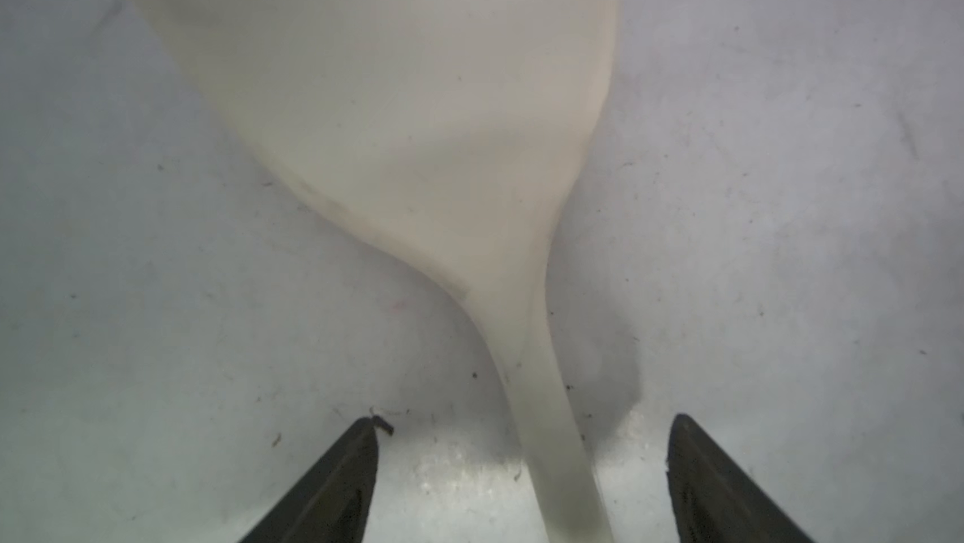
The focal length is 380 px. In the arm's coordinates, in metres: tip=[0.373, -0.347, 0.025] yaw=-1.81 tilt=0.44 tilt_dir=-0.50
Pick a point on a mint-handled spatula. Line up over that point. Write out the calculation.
Mint-handled spatula: at (384, 17)
Where the gripper would land: (504, 412)
Gap right in the picture ≈ -0.028 m
Gap up in the picture ≈ 0.095 m
Picture right, in the arm's axes = (cos(yaw), sin(yaw)) = (cos(-1.81), sin(-1.81)) = (-0.237, -0.972)
Picture up, in the arm's axes = (-sin(yaw), cos(yaw)) = (0.972, -0.237)
Move = gap right * picture right + gap up * picture up = -0.028 * (-0.237, -0.972) + 0.095 * (0.972, -0.237) = (0.099, 0.005) m
Goal = tip + move = (0.373, -0.347) + (0.099, 0.005) = (0.472, -0.342) m
Length of the move = sqrt(0.099^2 + 0.005^2) = 0.099 m
Lined up before the move (within 0.02 m)? 0.099 >= 0.02, so no
